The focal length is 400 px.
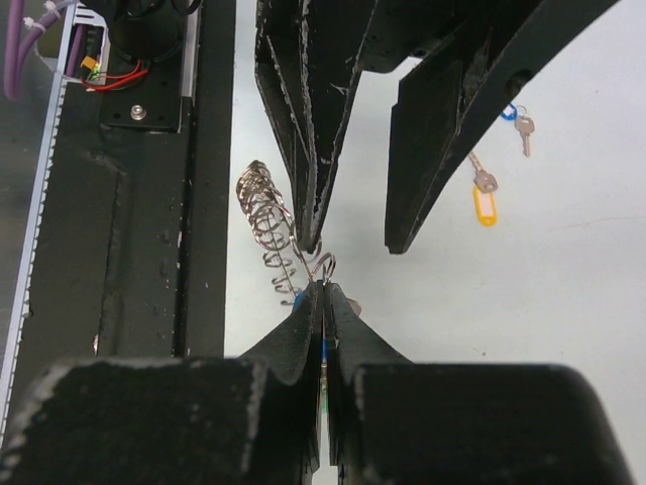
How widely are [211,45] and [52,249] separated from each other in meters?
0.262

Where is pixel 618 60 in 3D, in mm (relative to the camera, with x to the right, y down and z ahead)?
(390, -248, 524)

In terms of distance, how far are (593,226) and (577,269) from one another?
0.058 meters

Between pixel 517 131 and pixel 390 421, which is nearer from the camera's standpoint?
pixel 390 421

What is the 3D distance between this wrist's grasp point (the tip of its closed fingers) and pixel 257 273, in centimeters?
22.9

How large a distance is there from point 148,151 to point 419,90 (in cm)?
30.7

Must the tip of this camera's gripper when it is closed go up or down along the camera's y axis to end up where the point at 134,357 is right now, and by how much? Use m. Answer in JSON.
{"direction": "down", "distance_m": 0.077}

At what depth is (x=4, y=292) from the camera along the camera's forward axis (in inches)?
12.76

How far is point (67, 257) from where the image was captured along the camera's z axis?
33.9cm

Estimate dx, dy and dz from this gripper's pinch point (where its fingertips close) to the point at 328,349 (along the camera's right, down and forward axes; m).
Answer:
(0.001, 0.006, -0.064)

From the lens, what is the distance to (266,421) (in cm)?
3.8

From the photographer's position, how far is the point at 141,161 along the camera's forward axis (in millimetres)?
372

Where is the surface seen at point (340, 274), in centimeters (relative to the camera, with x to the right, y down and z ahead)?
(1.3, 2.8, 38.1)

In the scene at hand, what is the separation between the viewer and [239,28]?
438 millimetres

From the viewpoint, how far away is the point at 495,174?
0.441 m

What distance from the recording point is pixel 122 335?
0.330m

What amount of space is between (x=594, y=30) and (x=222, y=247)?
22.39 inches

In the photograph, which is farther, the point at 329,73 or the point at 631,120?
the point at 631,120

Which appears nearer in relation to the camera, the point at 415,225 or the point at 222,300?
the point at 415,225

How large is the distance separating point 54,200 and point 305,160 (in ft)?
1.029

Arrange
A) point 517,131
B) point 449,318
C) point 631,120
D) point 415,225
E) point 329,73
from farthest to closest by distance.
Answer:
point 631,120 → point 517,131 → point 449,318 → point 415,225 → point 329,73

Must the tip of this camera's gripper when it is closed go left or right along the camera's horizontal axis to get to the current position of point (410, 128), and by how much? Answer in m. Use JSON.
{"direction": "right", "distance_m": 0.034}

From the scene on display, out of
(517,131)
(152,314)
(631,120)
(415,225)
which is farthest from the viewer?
(631,120)

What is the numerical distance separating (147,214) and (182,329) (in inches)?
4.32

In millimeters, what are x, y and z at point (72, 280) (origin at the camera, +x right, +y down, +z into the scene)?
(-219, 30, 335)

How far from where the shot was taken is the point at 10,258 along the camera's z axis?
1.087ft

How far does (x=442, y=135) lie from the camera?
135 millimetres
